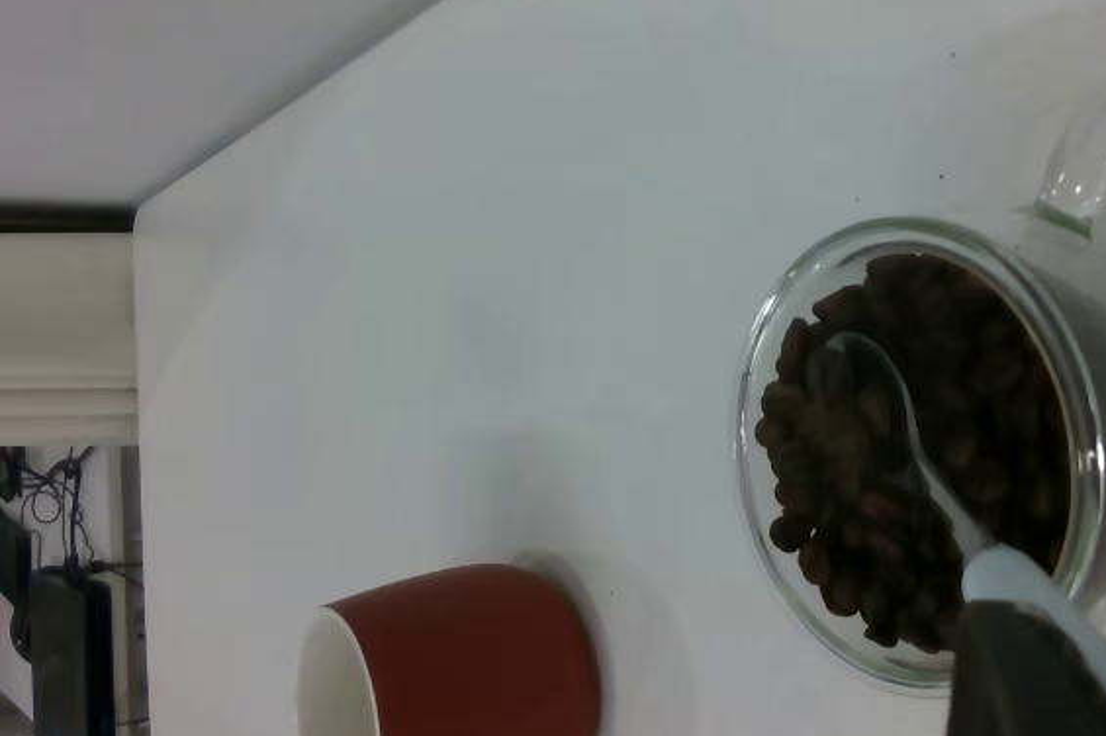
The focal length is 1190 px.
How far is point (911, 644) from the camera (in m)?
0.22
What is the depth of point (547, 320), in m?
0.46
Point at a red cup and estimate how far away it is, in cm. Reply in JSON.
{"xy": [451, 684], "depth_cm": 39.8}
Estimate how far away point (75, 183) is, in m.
0.85
